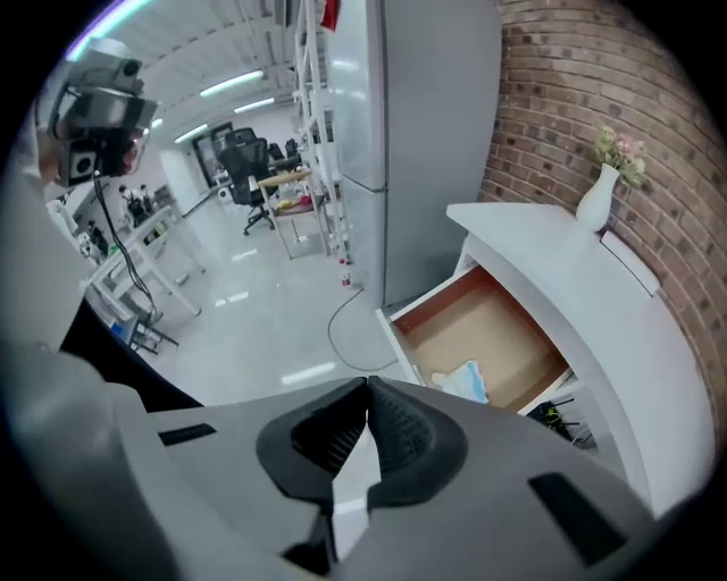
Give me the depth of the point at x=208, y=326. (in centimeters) About 109.9 centimetres from the camera.
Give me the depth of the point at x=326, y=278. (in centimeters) About 135.9 centimetres from the camera.
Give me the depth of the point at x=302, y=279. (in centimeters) About 136.9 centimetres from the camera.
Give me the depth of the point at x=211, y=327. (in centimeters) About 109.4 centimetres from the camera.
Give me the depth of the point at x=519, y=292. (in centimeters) About 24.4 centimetres from the camera.
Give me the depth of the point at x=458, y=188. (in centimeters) About 67.0 centimetres from the camera.
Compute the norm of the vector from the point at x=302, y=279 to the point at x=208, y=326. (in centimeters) That's roughly 88.5 centimetres.
